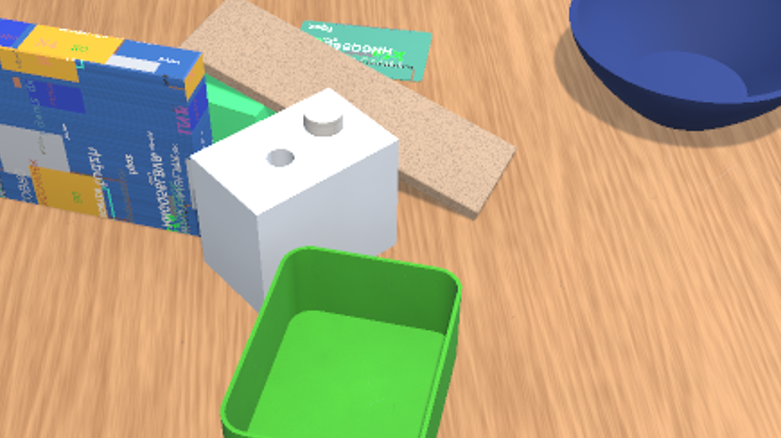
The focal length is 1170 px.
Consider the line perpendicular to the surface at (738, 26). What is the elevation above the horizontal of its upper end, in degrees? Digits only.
41
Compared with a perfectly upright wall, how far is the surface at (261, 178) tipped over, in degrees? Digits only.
90
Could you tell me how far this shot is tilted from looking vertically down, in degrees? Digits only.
47
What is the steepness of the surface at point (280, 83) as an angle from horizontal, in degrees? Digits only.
16
